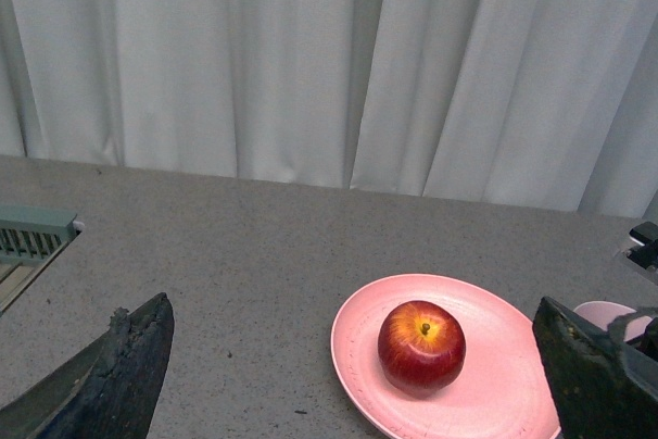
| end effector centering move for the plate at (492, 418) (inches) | right 6.1, then down 10.9 |
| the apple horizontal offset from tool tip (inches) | right 3.4 |
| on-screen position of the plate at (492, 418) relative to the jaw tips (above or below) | below |
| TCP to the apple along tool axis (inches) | 8.0 |
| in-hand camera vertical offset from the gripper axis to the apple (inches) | down 8.1 |
